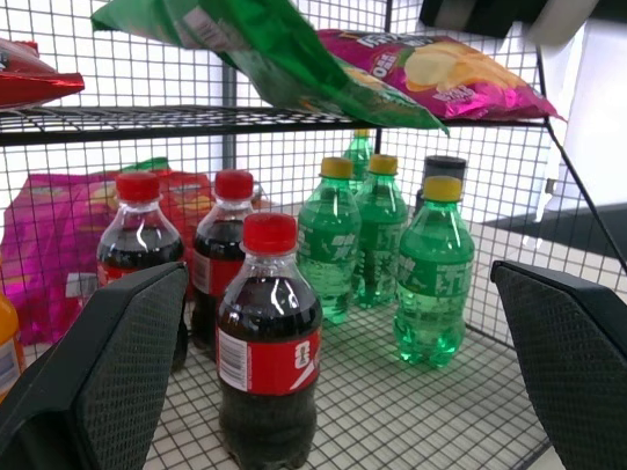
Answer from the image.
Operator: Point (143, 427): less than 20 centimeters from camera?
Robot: Yes.
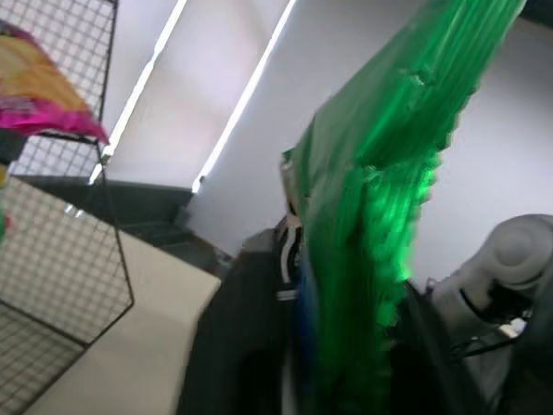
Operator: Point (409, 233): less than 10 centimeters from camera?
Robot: Yes.
